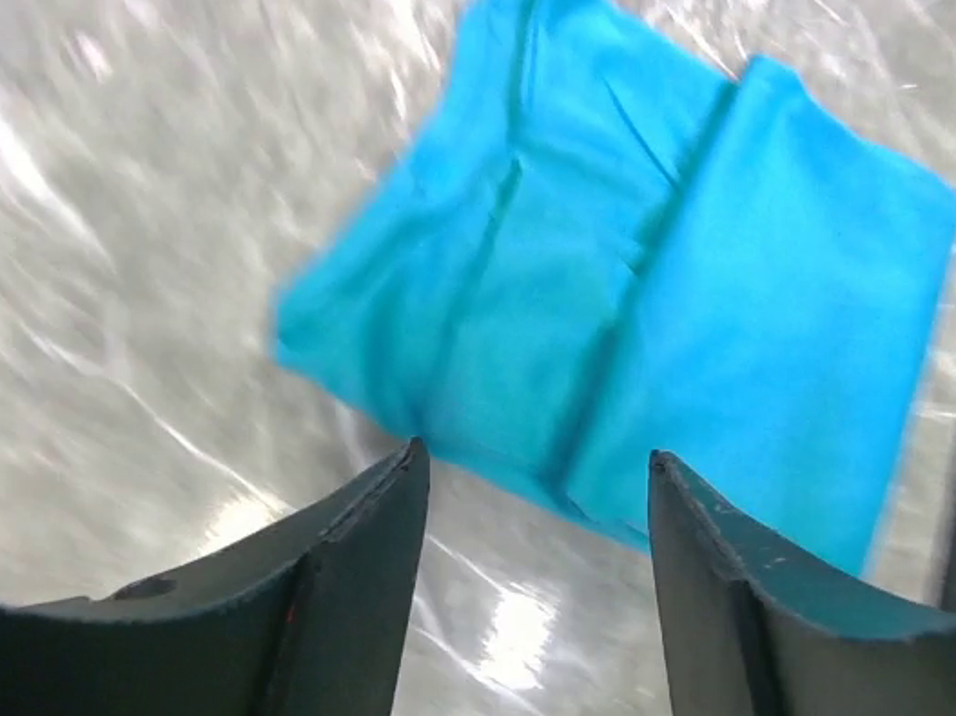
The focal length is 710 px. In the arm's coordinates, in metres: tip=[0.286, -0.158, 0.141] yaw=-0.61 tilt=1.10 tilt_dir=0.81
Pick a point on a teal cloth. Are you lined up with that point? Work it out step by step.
Teal cloth: pixel (626, 254)
Going straight down, the gripper lands at: (455, 490)
Gap right in the image ≈ 0.065 m
Gap up in the image ≈ 0.098 m
Image right, in the arm's axes = (cos(yaw), sin(yaw)) = (cos(-0.61), sin(-0.61)) = (0.820, -0.573)
Image up, in the arm's axes = (-sin(yaw), cos(yaw)) = (0.573, 0.820)
Move = gap right * image right + gap up * image up = 0.065 * (0.820, -0.573) + 0.098 * (0.573, 0.820) = (0.109, 0.043) m
Target = tip + move = (0.286, -0.158) + (0.109, 0.043) = (0.395, -0.115) m
Distance to move = sqrt(0.109^2 + 0.043^2) = 0.117 m
Lined up (within 0.02 m)? 0.117 >= 0.02, so no
